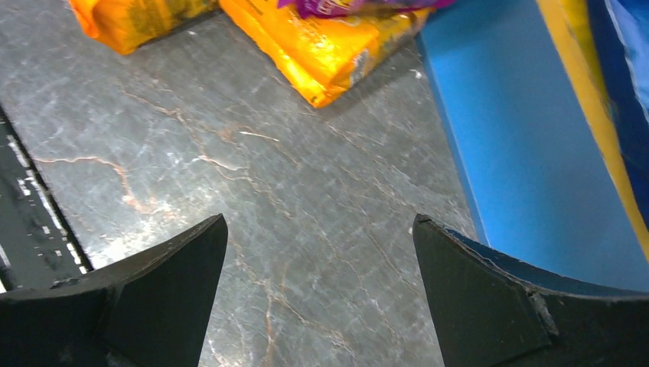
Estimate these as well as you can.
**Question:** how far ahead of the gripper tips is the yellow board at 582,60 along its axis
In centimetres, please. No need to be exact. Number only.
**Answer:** 9

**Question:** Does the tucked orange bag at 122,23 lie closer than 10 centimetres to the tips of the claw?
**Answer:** No

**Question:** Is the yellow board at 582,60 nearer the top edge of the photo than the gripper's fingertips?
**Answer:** Yes

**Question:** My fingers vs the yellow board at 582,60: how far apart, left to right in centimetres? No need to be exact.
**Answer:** right: 15

